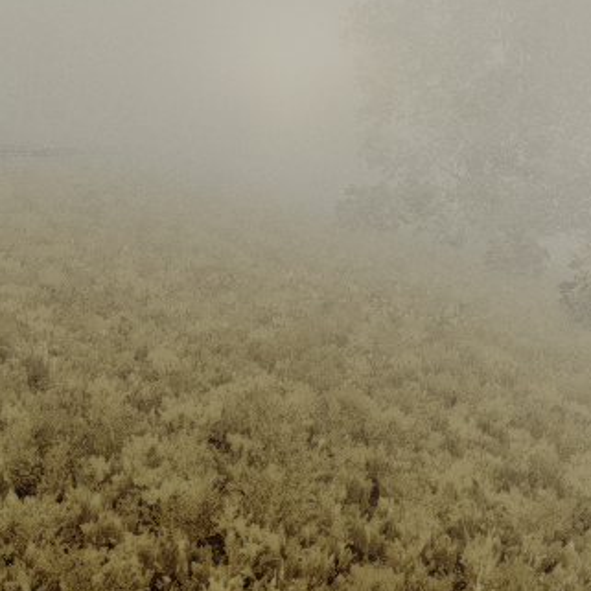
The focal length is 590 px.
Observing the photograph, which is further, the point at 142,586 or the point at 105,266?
the point at 105,266

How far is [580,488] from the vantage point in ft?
23.2

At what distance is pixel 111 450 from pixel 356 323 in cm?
637

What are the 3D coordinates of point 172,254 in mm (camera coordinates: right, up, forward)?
(-3245, 1052, 15676)

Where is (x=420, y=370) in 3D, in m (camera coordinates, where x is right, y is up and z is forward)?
(2.22, -1.34, 10.32)

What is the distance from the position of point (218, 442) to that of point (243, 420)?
1.46 ft

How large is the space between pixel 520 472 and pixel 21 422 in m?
5.92

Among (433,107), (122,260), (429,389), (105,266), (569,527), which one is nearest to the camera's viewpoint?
(569,527)

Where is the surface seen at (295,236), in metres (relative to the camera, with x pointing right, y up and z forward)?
(0.02, 2.32, 23.52)

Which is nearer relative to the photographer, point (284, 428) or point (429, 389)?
point (284, 428)

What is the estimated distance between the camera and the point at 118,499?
5731 millimetres

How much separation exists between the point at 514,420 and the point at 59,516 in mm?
6803

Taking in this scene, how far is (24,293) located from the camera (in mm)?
10187

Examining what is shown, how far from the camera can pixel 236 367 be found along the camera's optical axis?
28.9 feet

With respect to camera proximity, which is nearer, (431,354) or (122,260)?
(431,354)

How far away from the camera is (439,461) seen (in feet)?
23.6

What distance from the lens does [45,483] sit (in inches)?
208

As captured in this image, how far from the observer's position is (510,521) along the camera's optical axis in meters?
6.15

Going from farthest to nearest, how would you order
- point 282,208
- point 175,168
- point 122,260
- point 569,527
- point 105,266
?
1. point 175,168
2. point 282,208
3. point 122,260
4. point 105,266
5. point 569,527

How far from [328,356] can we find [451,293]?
855 cm

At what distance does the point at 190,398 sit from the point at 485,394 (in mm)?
5478

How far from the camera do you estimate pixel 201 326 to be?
9981 mm
